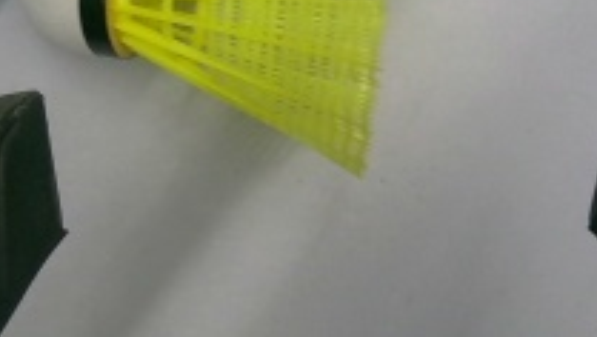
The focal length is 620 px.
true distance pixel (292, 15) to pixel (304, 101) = 1.7 centimetres
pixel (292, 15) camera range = 12.2 centimetres
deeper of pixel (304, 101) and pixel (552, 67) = pixel (552, 67)
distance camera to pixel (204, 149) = 16.4 centimetres
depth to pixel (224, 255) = 17.2 centimetres
